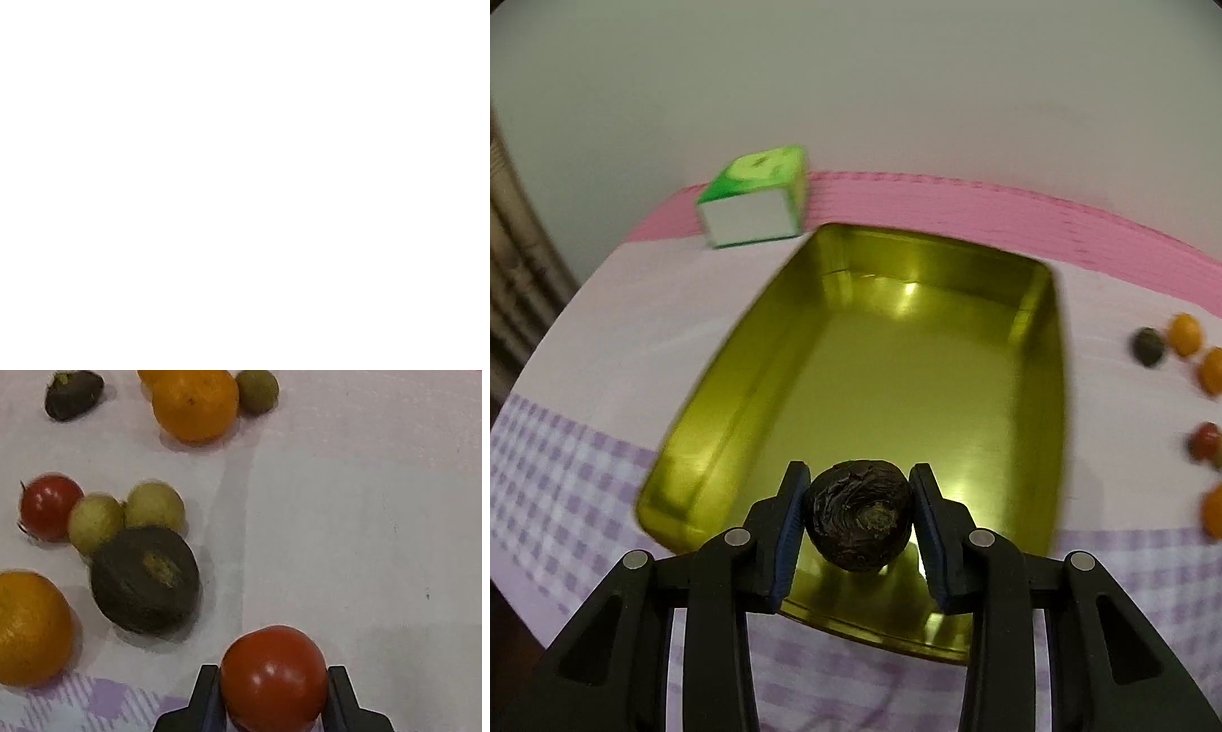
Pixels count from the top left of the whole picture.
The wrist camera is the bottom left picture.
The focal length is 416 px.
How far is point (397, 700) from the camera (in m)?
0.132
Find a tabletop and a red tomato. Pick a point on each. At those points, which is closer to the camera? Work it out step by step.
Tabletop: at (476, 520), depth ≈ 17.3 cm
Red tomato: at (273, 679), depth ≈ 10.5 cm
Depths: 10.5 < 17.3
Answer: red tomato
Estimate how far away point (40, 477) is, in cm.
15.0
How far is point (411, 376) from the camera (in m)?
0.230
